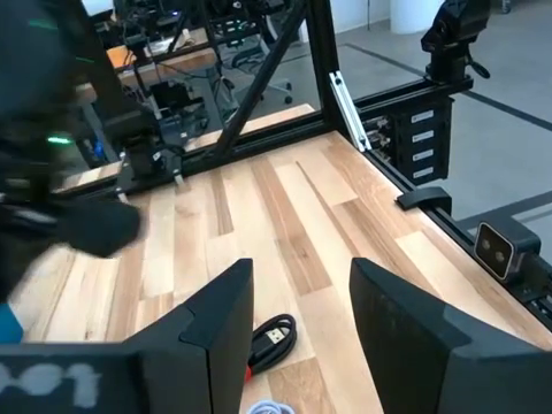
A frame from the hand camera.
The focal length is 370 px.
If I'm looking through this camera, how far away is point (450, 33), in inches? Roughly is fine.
That's 26 in.
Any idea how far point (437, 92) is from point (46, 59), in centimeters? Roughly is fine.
69 cm
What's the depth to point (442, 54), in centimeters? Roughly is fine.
I'd estimate 69 cm.
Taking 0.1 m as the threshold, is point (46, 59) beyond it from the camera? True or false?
true
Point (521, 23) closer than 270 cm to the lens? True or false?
false
